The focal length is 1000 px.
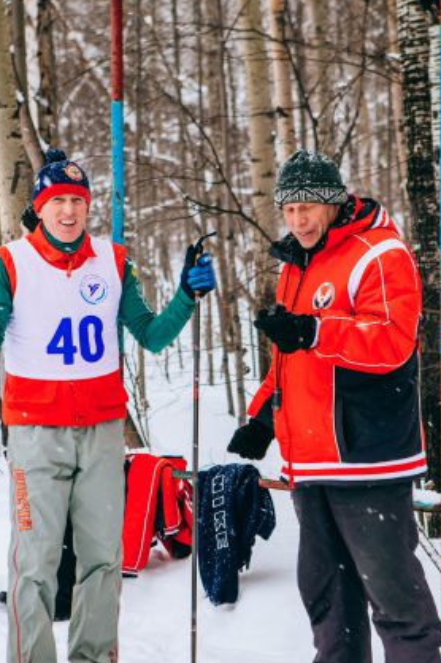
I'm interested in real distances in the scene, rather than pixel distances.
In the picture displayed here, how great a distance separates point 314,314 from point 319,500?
66cm

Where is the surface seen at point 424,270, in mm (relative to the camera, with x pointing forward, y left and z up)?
(5774, -1169, 349)

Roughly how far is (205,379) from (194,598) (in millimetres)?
18529

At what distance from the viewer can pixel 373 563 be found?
11.0 feet

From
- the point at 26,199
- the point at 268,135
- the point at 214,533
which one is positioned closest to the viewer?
the point at 214,533

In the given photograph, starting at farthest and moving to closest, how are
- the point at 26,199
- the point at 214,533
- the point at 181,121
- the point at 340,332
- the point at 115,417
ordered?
the point at 181,121
the point at 26,199
the point at 214,533
the point at 115,417
the point at 340,332

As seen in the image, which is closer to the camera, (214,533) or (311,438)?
(311,438)

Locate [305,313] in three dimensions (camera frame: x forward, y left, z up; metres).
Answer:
(3.51, -0.30, 0.06)

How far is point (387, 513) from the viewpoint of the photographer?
132 inches

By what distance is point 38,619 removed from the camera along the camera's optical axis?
3597 mm

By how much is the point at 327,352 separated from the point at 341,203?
58 cm

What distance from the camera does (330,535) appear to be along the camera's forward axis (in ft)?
11.7

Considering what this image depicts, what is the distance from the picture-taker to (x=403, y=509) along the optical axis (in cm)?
338

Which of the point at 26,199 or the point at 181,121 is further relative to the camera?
the point at 181,121

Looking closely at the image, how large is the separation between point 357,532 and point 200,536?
1813mm

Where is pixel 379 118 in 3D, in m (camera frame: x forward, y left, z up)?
(24.78, -3.90, 5.22)

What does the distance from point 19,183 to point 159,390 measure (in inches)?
395

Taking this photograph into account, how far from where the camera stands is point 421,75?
5.67m

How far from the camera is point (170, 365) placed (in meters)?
25.1

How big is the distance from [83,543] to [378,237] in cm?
159

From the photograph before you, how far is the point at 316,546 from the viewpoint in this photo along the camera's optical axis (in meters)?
3.59

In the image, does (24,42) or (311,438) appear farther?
(24,42)

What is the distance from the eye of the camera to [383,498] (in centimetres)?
336
